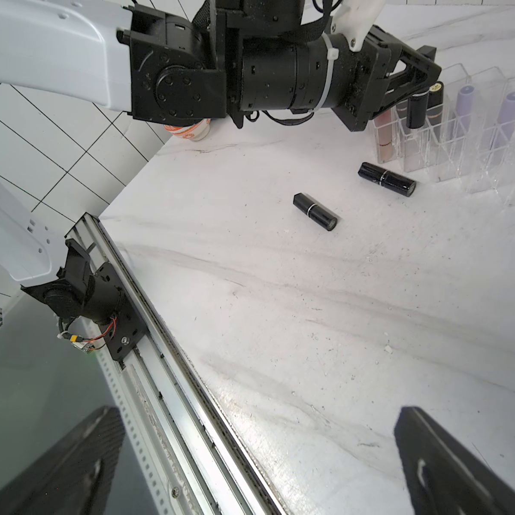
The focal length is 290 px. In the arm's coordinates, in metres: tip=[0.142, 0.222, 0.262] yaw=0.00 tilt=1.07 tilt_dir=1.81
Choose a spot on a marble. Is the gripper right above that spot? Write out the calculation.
Marble: at (506, 319)
Going straight down, the gripper lands at: (355, 442)
Error right in the picture ≈ 0.161 m
Error up in the picture ≈ 0.098 m
Picture right, in the arm's axes = (cos(yaw), sin(yaw)) = (cos(0.00), sin(0.00)) = (1.000, 0.000)
Picture up, in the arm's axes = (-sin(yaw), cos(yaw)) = (0.000, 1.000)
Move = error right × picture right + error up × picture up = 0.161 × (1.000, 0.000) + 0.098 × (0.000, 1.000) = (0.161, 0.098) m
Goal = tip + move = (0.142, 0.222) + (0.161, 0.098) = (0.303, 0.320) m
Distance to move = √(0.161² + 0.098²) = 0.188 m
Lined up (within 0.02 m)? 0.188 ≥ 0.02, so no
